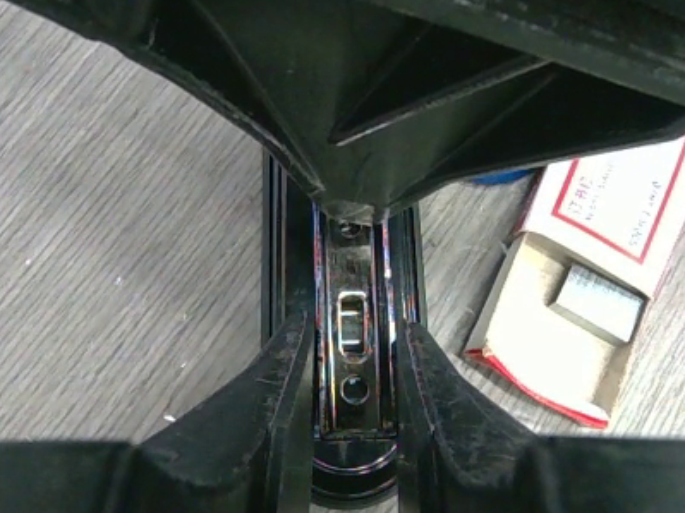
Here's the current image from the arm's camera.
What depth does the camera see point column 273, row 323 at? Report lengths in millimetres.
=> 165 millimeters
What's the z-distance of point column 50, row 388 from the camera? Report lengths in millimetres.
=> 165 millimeters
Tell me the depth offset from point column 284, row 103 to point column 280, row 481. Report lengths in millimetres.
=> -30 millimeters
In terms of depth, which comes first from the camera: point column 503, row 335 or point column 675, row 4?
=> Point column 675, row 4
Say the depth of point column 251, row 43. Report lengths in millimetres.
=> 83 millimeters
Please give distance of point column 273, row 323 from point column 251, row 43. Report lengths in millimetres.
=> 93 millimeters
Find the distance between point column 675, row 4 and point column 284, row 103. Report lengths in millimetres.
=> 51 millimeters
